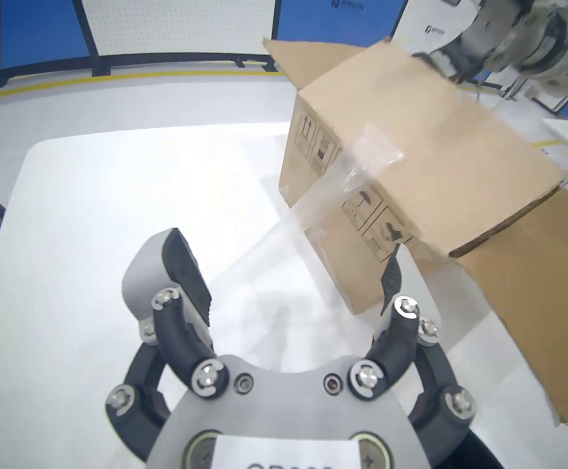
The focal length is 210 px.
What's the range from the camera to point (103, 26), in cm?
Roughly 137 centimetres.
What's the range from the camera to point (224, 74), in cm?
Roughly 189 centimetres.
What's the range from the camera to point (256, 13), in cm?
Roughly 172 centimetres.
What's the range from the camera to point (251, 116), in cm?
Roughly 162 centimetres.
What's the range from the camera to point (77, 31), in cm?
Roughly 132 centimetres.
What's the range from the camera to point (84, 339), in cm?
Roughly 21 centimetres.
